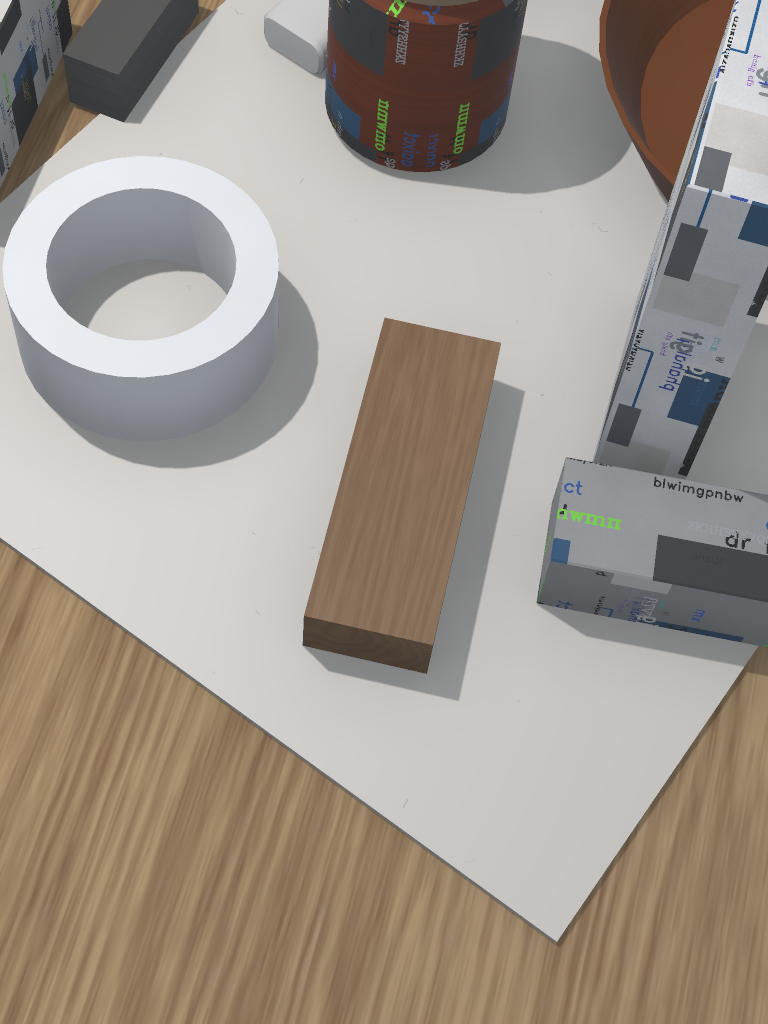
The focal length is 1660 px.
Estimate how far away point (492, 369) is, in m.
0.678
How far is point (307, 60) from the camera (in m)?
0.778
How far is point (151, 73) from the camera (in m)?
0.772
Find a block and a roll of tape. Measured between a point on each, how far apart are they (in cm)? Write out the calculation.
Block: pixel (401, 497), depth ~ 64.7 cm
Roll of tape: pixel (132, 228), depth ~ 70.8 cm
Gap across the image ~ 16.2 cm
Depth gap = 70.8 - 64.7 = 6.1 cm
Total distance = sqrt(gap across the image**2 + depth gap**2) = sqrt(16.2**2 + 6.1**2) = 17.3 cm
